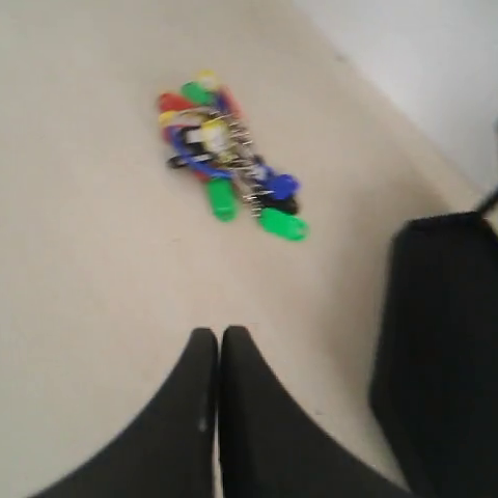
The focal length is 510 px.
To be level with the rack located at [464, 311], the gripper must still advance 30.5 centimeters.
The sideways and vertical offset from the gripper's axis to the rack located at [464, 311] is 22.0 centimeters to the right and 16.2 centimeters down.
